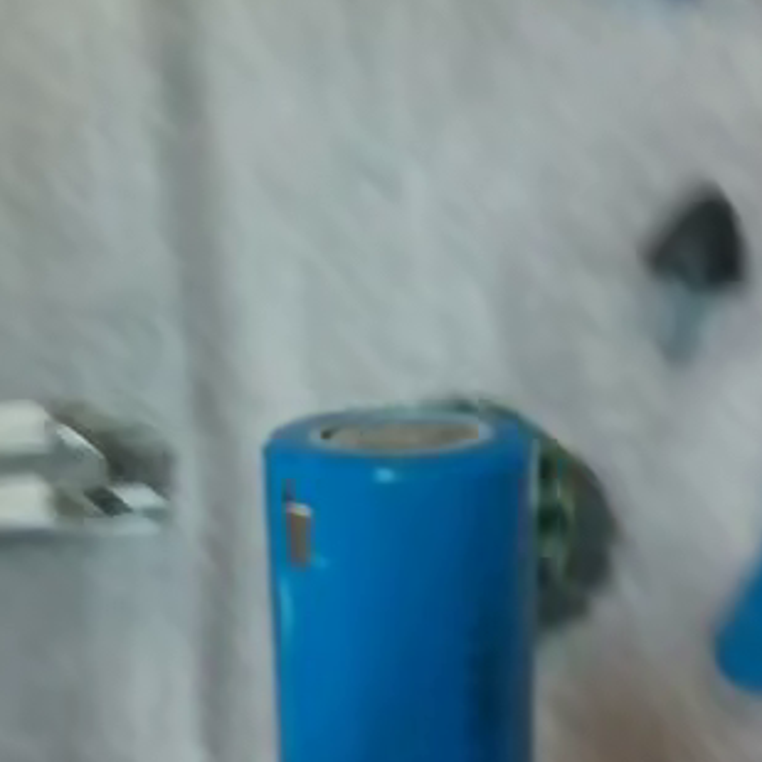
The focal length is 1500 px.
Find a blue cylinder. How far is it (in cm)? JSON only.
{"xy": [405, 701], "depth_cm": 8.2}
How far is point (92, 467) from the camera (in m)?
0.309
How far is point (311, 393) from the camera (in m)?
0.310
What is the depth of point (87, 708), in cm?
32.1
